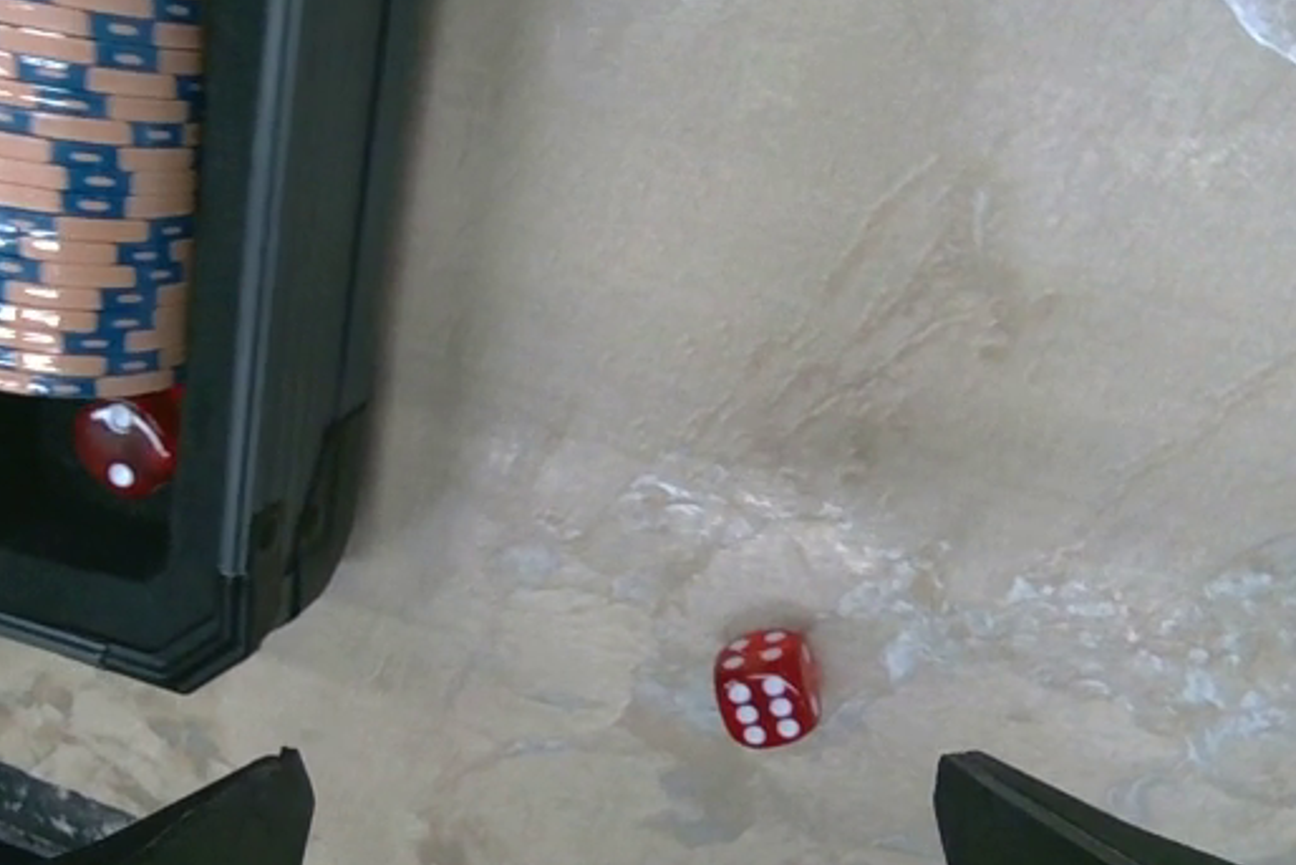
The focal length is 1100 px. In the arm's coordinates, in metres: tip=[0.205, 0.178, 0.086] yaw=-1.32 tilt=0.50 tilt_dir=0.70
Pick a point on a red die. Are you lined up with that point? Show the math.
Red die: pixel (765, 661)
Where the gripper would land: (713, 563)
Offset right in the picture: about 0.013 m
Offset up in the picture: about -0.015 m
Picture right, in the arm's axes = (cos(yaw), sin(yaw)) = (cos(-1.32), sin(-1.32)) = (0.248, -0.969)
Picture up, in the arm's axes = (-sin(yaw), cos(yaw)) = (0.969, 0.248)
Move = offset right * picture right + offset up * picture up = 0.013 * (0.248, -0.969) + (-0.015) * (0.969, 0.248) = (-0.011, -0.016) m
New position = tip + move = (0.205, 0.178) + (-0.011, -0.016) = (0.194, 0.162) m
Distance to move = sqrt((-0.011)^2 + (-0.016)^2) = 0.019 m
Lined up (within 0.02 m)? 0.019 < 0.02, so yes
